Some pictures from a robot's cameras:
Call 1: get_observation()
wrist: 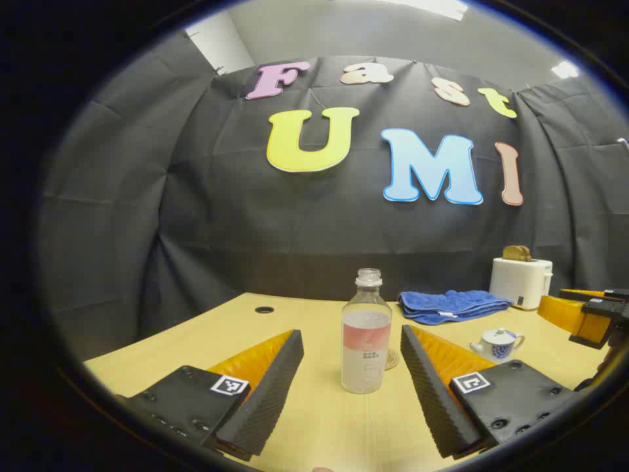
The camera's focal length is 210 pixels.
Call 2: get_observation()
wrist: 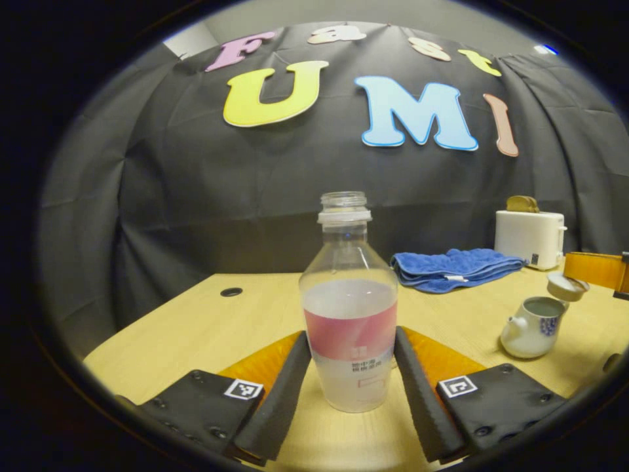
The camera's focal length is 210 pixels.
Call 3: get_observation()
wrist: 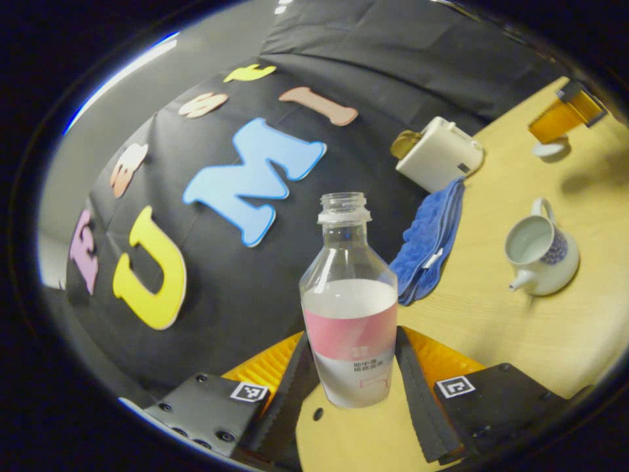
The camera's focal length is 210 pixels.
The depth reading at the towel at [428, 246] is 417 millimetres.
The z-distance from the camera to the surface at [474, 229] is 318 millimetres.
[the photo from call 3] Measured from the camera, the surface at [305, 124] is 607 millimetres away.
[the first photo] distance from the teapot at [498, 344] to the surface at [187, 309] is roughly 1010 millimetres
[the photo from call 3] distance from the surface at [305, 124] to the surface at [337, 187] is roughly 288 millimetres
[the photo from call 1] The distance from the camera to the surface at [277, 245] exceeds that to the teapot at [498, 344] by 519 millimetres.
